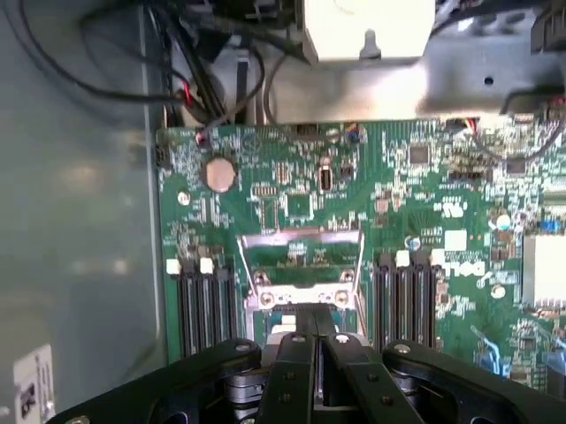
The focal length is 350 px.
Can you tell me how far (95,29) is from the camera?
0.157 meters

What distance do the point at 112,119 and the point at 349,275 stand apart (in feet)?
0.523

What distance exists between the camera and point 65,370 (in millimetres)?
134

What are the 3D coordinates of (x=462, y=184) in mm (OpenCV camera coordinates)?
(109, -19, 209)

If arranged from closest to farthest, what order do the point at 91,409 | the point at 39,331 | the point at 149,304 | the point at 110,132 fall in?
the point at 91,409
the point at 39,331
the point at 110,132
the point at 149,304

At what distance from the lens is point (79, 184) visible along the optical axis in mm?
145

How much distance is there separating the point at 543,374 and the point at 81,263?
0.890ft

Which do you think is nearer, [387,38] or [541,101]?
[387,38]

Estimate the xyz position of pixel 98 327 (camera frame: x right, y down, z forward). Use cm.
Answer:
(-8.4, 5.1, 15.7)

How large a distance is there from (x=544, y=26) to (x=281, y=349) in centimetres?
17.9

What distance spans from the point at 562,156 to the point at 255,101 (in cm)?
19.0

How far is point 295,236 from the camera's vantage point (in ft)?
0.715

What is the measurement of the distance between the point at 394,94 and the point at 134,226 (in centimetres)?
17.8

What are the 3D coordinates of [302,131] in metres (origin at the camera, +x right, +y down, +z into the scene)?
(0.012, -0.052, 0.212)

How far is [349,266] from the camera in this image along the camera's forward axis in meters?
0.218

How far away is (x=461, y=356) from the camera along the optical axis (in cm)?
21.8

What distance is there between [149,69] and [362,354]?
200 millimetres

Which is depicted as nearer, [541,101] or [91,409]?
[91,409]

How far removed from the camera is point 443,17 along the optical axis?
19.9cm

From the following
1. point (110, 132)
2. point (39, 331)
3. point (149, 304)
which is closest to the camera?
point (39, 331)

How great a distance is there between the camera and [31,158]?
11.8 cm

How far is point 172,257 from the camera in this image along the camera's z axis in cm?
22.3
